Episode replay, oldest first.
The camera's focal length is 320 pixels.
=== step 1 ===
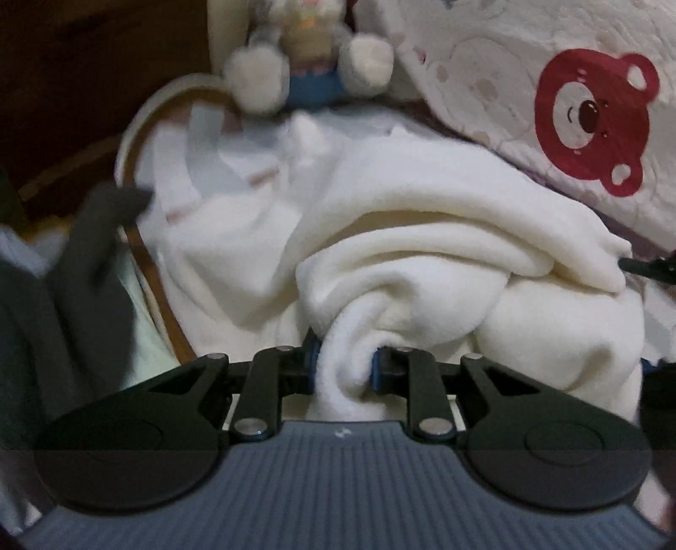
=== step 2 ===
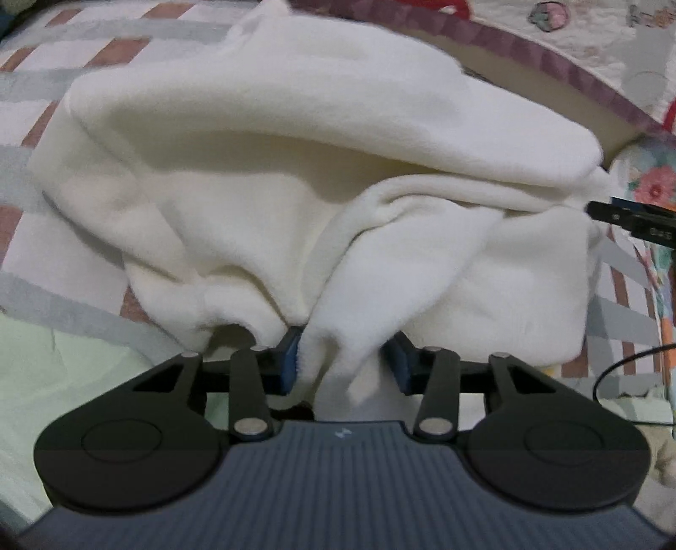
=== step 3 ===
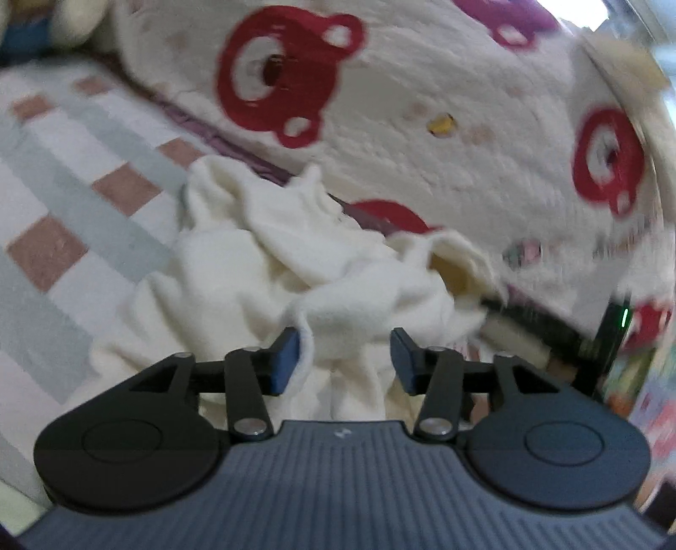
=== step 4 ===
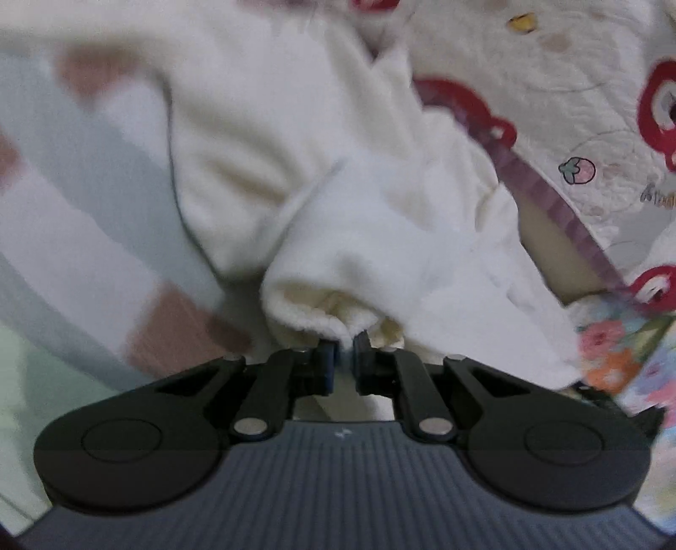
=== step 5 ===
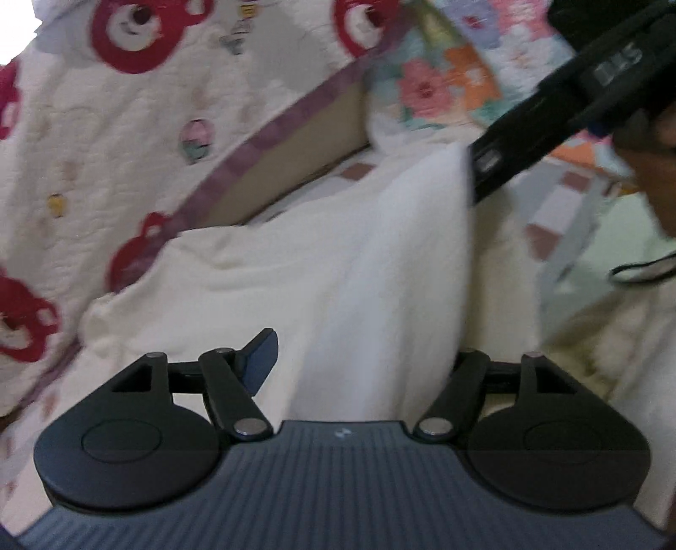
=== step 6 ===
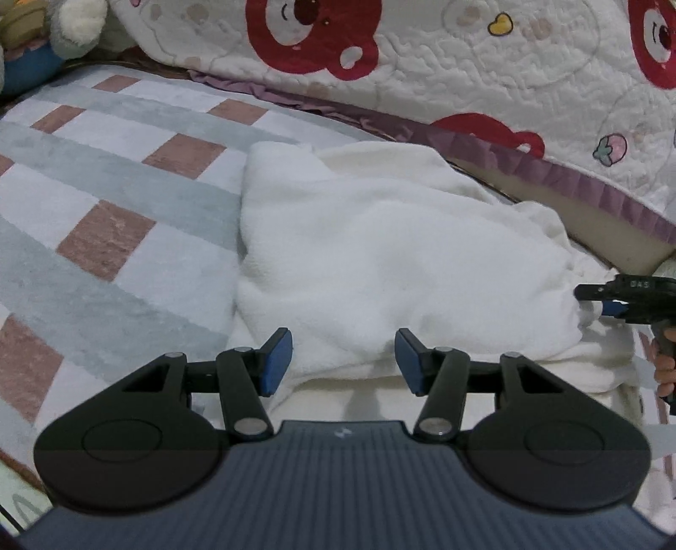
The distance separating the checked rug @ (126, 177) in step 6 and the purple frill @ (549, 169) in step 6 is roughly 23.1 in.
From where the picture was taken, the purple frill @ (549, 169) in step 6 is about 16.8 in away.
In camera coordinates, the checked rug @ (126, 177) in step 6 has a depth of 9.6 in.
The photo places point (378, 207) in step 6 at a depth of 9.0 in.
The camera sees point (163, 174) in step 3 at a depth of 13.9 in.
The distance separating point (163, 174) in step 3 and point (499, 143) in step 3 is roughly 19.2 in.
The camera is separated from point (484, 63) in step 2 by 16.7 in.
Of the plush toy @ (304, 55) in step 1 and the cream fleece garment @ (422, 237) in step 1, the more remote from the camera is the plush toy.
